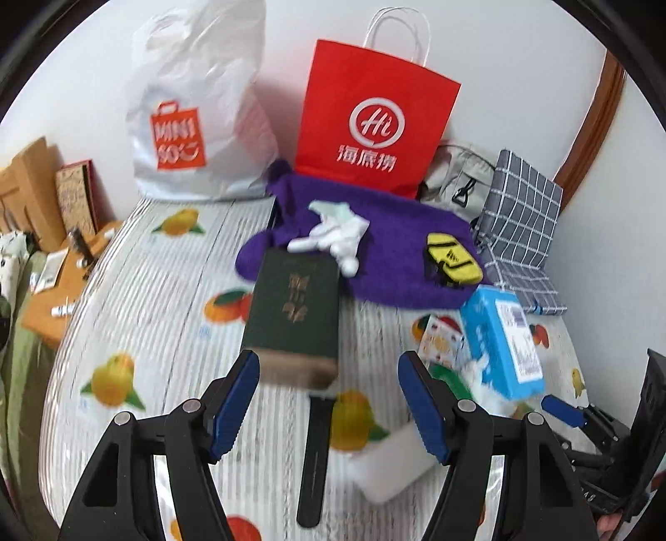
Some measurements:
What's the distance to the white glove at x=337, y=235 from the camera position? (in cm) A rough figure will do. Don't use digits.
thirty centimetres

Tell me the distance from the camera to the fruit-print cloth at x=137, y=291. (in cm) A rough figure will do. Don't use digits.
twenty-five centimetres

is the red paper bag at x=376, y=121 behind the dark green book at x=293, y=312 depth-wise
yes

